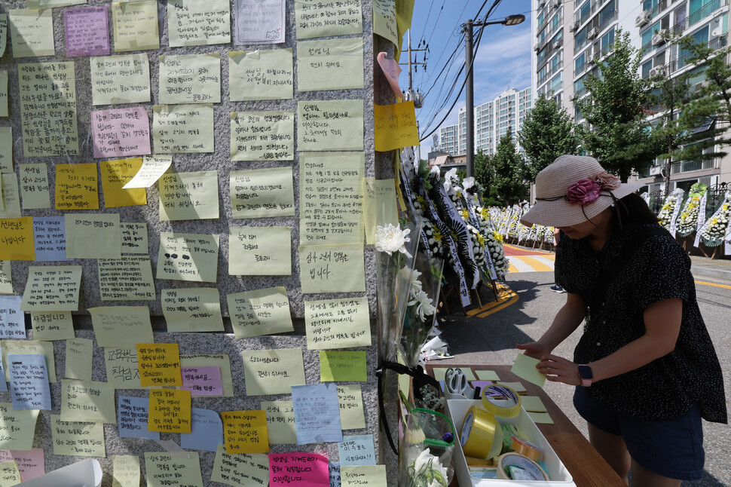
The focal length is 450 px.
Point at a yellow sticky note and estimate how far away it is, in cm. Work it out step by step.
Location: (273, 370)
Opposite edges: (244, 374), (304, 366)
Apparent span = sqrt((304 - 244)^2 + (374 - 366)^2) = 61 px
Physical span ≈ 11.0 cm
Distance from the camera = focal length * physical span / apparent span = 450 * 11.0 / 61 = 81.1 cm
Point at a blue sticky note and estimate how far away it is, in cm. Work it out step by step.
Location: (316, 413)
Opposite edges: (312, 384), (322, 442)
Apparent span = sqrt((322 - 312)^2 + (442 - 384)^2) = 59 px
Physical span ≈ 10.9 cm
Distance from the camera = focal length * physical span / apparent span = 450 * 10.9 / 59 = 83.1 cm
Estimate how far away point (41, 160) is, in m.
0.837
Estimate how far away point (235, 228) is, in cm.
79.9
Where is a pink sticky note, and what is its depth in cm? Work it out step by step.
Location: (120, 132)
Opposite edges: (91, 133), (149, 130)
Apparent span = sqrt((149 - 91)^2 + (133 - 130)^2) = 58 px
Physical span ≈ 10.6 cm
Distance from the camera = focal length * physical span / apparent span = 450 * 10.6 / 58 = 82.2 cm
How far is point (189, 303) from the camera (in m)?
0.827
